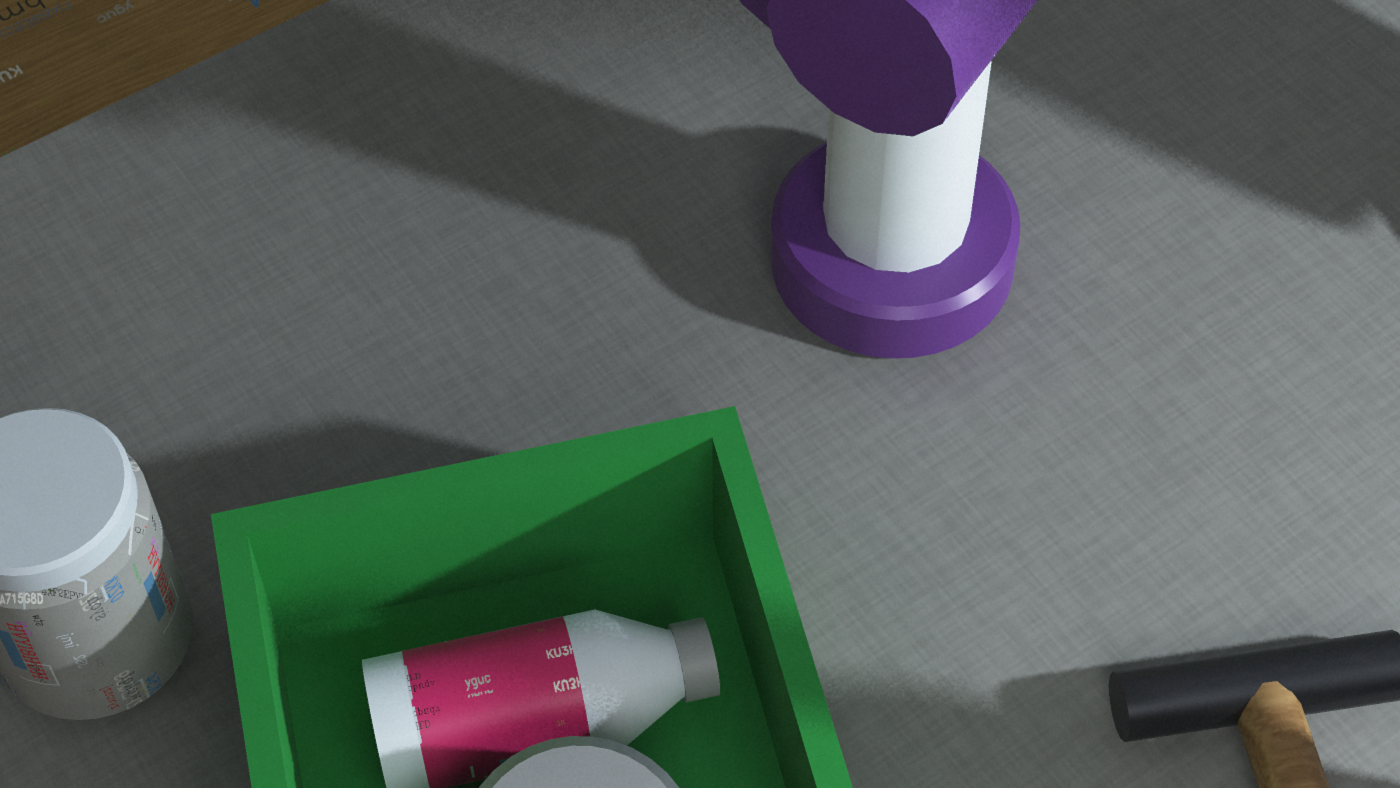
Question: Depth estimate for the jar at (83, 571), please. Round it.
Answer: ~83 cm

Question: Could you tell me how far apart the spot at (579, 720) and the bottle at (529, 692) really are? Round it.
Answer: ~2 cm

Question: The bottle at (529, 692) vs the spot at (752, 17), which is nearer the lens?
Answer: The bottle at (529, 692)

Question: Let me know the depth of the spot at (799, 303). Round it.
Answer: ~100 cm

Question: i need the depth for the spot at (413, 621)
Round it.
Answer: ~93 cm

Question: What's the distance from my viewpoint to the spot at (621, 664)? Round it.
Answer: ~86 cm

